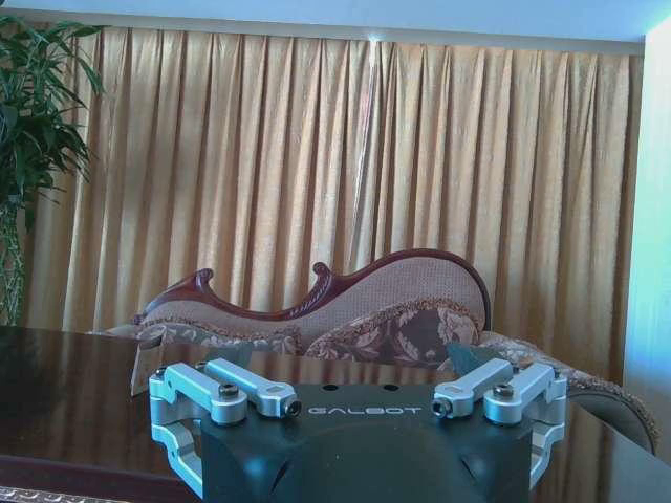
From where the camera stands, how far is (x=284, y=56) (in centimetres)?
254.9

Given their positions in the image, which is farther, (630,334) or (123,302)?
(123,302)

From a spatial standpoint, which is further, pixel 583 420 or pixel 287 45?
pixel 287 45

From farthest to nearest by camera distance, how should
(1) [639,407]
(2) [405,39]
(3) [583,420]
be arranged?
(2) [405,39]
(1) [639,407]
(3) [583,420]

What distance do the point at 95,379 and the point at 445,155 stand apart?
235.8 centimetres

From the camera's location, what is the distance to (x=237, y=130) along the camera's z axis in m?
2.580

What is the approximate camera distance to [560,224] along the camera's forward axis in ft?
8.022

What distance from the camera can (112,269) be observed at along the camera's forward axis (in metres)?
2.577

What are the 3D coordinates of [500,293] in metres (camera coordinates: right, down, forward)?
(1.033, 0.240, 2.482)

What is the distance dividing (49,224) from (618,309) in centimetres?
353.1

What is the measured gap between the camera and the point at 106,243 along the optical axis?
2.563 m

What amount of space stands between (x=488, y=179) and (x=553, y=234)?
1.656 ft

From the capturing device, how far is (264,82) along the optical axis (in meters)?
2.558

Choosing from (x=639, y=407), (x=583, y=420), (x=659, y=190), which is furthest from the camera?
(x=659, y=190)

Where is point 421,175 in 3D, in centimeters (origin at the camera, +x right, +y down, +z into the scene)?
(56.7, -49.0, 254.0)

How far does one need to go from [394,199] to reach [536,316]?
43.80 inches

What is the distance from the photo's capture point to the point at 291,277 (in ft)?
8.287

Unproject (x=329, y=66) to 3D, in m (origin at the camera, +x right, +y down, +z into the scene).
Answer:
(-0.005, -1.167, 2.532)

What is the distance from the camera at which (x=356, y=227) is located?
2500 millimetres

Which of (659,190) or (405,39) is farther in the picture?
(405,39)

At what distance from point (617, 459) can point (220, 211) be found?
2.372 meters

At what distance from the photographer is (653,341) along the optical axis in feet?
6.019

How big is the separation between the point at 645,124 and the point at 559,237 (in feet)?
2.353
